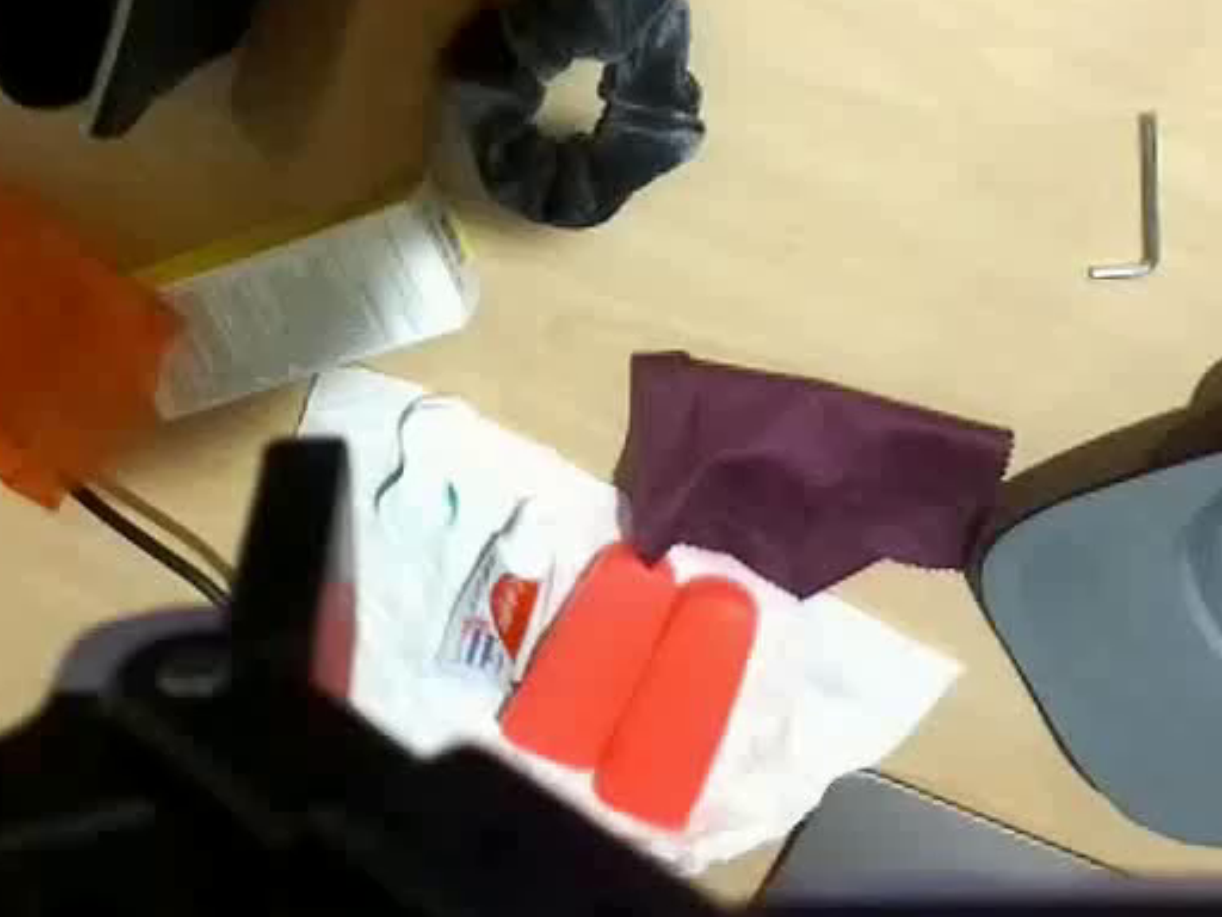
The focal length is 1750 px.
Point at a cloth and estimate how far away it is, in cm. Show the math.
Pixel: (800, 474)
Edges: (627, 441), (983, 533)
Apparent size = √((983 − 627)² + (533 − 441)²) = 368 px
Real size ≈ 13.6 cm
Distance = focal length × real size ÷ apparent size = 1750 × 13.6 ÷ 368 = 64.7 cm
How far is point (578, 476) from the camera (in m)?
0.682
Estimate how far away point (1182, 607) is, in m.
0.643
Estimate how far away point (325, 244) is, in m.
0.620
